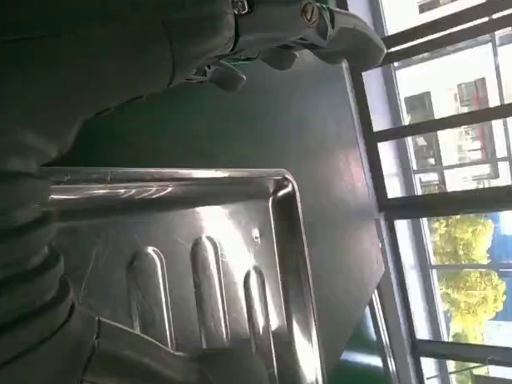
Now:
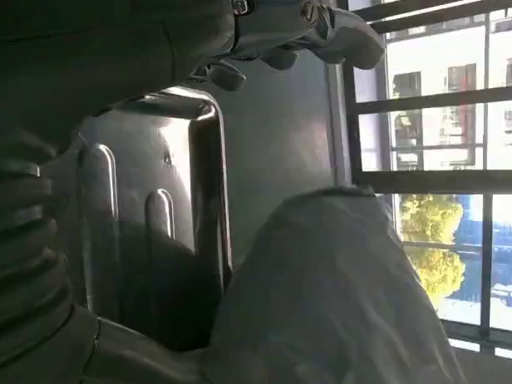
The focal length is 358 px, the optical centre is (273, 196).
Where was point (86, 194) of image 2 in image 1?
[200, 288]
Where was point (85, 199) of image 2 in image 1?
[200, 293]
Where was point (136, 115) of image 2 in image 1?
[230, 202]
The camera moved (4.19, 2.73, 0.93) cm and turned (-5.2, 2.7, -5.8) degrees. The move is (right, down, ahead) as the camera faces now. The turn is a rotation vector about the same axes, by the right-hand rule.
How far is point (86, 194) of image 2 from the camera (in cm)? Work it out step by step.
Match in image 1: (200, 288)
Lens distortion: small
With the camera's turn undone = (200, 288) rotated by (5.2, -2.7, 5.8) degrees = (176, 246)
Shift in x = 176 − 86 = 90 px
Pixels from centre = 176 − 273 = -97 px
Depth = (focal length × move right − pixels from centre × move ahead) / shift = (358 × 4.19 − (-97) × 0.93) / 90 = (1500.02 − (-90.21)) / 90 = 1590.23 / 90 = 17.7 cm
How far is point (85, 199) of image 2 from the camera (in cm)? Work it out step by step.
Match in image 1: (200, 293)
Lens distortion: small
With the camera's turn undone = (200, 293) rotated by (5.2, -2.7, 5.8) degrees = (176, 251)
Shift in x = 176 − 85 = 91 px
Pixels from centre = 176 − 273 = -97 px
Depth = (focal length × move right − pixels from centre × move ahead) / shift = (358 × 4.19 − (-97) × 0.93) / 91 = (1500.02 − (-90.21)) / 91 = 1590.23 / 91 = 17.5 cm
